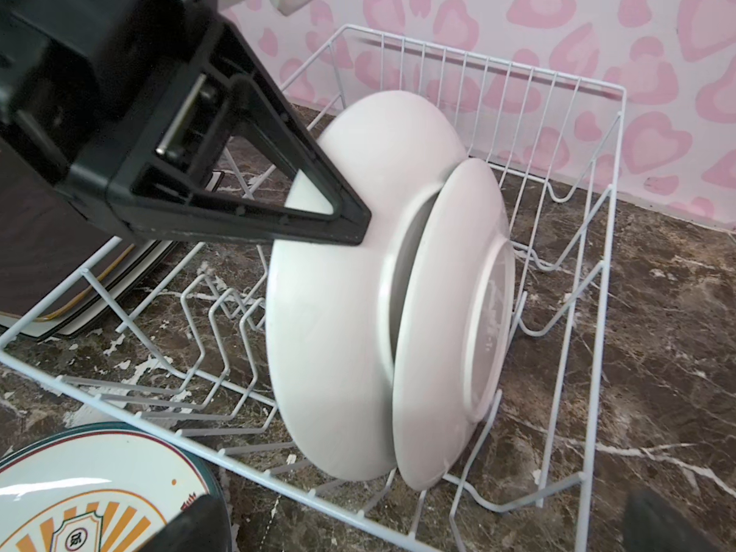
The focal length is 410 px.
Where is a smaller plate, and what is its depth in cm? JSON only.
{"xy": [443, 345], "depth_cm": 18.3}
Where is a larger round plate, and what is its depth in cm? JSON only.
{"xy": [330, 327], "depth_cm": 16.4}
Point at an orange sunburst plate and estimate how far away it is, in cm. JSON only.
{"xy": [1, 546], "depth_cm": 26.0}
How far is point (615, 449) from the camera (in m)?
0.330
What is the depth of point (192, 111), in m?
0.128
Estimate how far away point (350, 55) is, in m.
0.554
